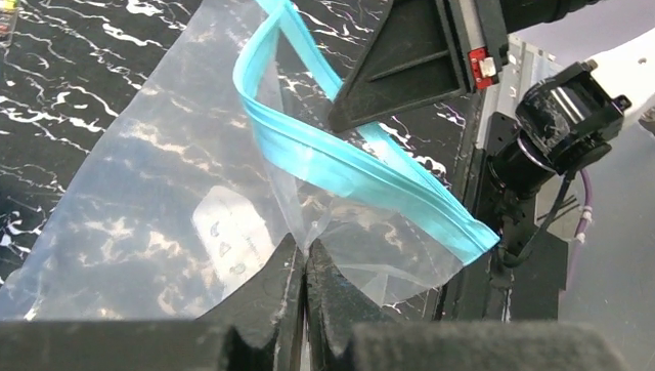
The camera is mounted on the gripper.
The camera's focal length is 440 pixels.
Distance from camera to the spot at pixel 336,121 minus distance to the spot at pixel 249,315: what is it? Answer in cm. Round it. 18
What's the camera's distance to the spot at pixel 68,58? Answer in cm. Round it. 44
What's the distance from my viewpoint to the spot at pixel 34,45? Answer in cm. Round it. 44
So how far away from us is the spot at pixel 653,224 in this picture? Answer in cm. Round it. 57
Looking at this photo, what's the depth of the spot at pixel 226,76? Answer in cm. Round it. 48
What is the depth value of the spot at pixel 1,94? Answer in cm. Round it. 40
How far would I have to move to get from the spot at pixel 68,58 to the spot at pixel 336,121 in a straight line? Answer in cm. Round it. 34
